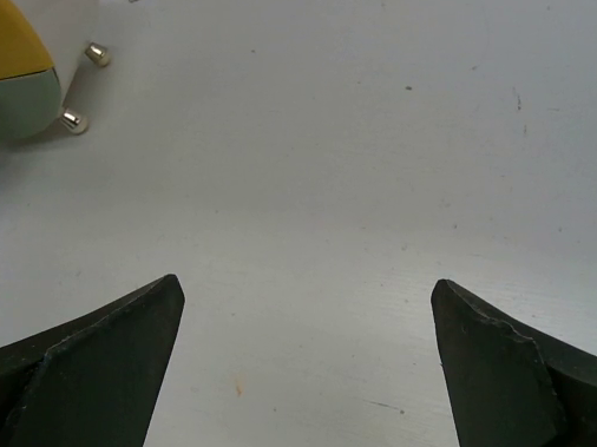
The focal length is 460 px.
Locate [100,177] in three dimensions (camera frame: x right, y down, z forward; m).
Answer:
(-0.211, -0.049, 0.507)

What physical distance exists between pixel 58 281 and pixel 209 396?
19.7cm

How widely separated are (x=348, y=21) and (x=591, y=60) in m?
0.28

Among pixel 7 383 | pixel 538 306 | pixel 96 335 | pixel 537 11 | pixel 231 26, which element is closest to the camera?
pixel 7 383

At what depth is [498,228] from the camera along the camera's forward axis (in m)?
0.37

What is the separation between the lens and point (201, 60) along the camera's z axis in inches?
23.24

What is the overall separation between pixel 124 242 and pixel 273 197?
14.8 centimetres

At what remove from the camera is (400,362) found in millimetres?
329

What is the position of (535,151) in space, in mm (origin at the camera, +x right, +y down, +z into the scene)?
(215, -65, 408)

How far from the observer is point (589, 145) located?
15.74 inches

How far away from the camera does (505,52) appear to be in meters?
0.49

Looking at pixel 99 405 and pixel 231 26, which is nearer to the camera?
pixel 99 405

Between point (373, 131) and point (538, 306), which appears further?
point (373, 131)

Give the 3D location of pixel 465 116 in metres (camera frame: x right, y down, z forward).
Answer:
(0.165, -0.106, 0.449)

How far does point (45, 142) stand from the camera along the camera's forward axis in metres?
0.56

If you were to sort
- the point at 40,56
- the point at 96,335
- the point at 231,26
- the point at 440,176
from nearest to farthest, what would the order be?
the point at 96,335 < the point at 440,176 < the point at 40,56 < the point at 231,26

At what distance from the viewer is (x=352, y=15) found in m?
0.58

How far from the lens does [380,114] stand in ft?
1.55

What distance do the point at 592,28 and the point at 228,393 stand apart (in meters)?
0.52

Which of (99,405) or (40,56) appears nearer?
(99,405)

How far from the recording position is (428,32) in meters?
0.53

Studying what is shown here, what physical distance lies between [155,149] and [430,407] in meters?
0.38
